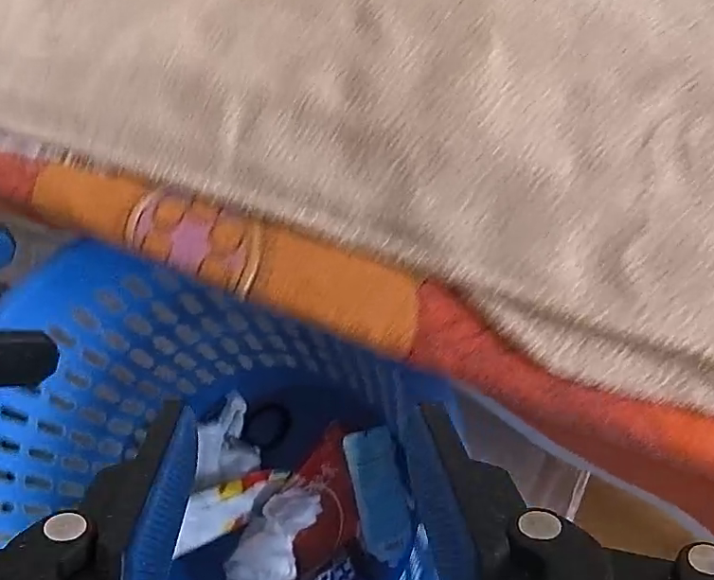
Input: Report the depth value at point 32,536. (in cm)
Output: 7.0 centimeters
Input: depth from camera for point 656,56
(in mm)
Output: 177 millimeters
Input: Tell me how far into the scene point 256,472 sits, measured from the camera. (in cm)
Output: 42.0 centimeters
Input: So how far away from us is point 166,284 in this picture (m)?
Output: 0.297 meters
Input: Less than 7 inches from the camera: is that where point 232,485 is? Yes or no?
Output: no
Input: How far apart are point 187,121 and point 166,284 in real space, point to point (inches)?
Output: 4.7 inches
